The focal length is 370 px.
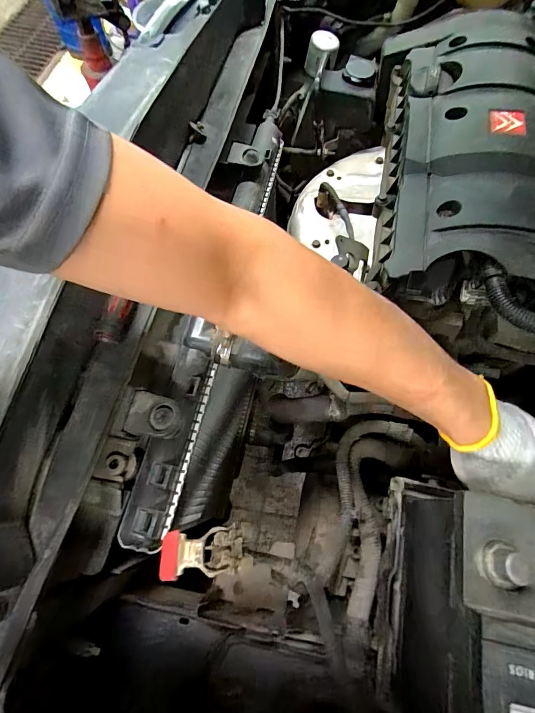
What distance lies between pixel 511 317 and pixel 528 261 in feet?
0.169

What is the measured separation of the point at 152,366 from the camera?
42.9 cm

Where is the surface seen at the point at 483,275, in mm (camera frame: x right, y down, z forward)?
(203, -77, 326)

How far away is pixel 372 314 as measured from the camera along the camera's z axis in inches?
9.85

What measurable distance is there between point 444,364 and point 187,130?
414mm

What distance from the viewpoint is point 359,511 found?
1.440 feet

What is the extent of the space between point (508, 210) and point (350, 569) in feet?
1.565

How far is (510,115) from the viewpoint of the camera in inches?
14.06

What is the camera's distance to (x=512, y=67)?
1.293 feet

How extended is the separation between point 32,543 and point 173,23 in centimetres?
81.7

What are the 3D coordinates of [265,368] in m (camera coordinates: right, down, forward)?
(-0.001, 0.010, 0.401)

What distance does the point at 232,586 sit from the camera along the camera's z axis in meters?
0.520

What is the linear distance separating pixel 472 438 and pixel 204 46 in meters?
0.534

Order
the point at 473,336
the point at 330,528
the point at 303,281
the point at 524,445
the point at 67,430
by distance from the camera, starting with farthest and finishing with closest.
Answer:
1. the point at 330,528
2. the point at 473,336
3. the point at 67,430
4. the point at 524,445
5. the point at 303,281

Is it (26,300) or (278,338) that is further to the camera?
(26,300)

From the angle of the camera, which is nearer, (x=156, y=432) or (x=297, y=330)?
(x=297, y=330)

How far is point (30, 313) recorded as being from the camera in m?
0.450

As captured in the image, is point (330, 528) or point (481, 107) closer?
point (481, 107)

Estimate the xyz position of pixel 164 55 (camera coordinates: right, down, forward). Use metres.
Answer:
(-0.176, -0.521, 0.604)

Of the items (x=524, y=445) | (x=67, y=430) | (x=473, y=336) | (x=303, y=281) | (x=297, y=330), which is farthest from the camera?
(x=473, y=336)

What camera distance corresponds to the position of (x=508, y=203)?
12.80 inches

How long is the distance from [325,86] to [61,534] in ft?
2.040

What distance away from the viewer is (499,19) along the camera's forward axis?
1.368ft
